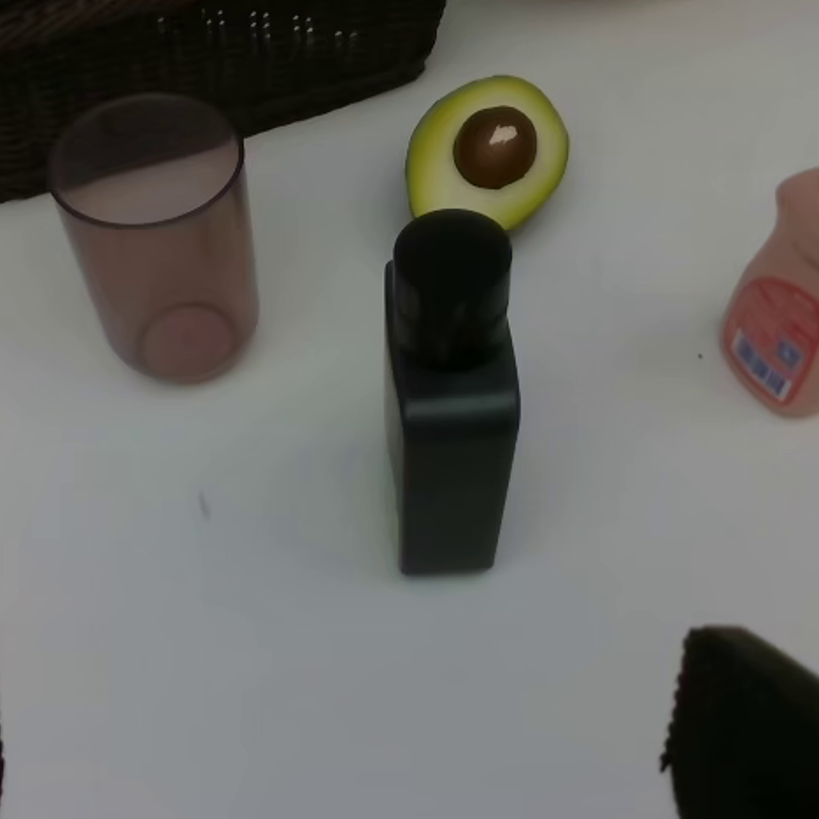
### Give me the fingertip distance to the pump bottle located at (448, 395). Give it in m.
Around 0.171 m

